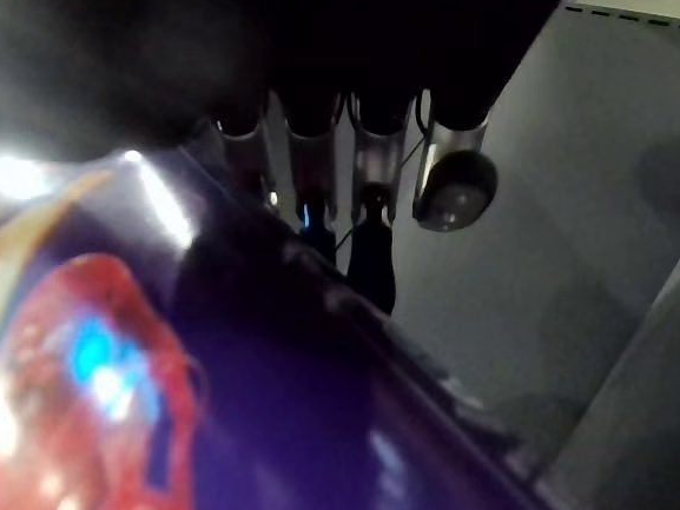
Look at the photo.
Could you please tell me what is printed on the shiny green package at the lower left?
The package is purple, not green.
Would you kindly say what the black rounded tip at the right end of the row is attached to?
The black rounded tip is on the end of a silvery, metallic-looking cylinder.
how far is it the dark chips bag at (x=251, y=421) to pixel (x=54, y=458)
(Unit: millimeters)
around 58 mm
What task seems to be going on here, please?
Apparently handling a shiny package with a gripper.
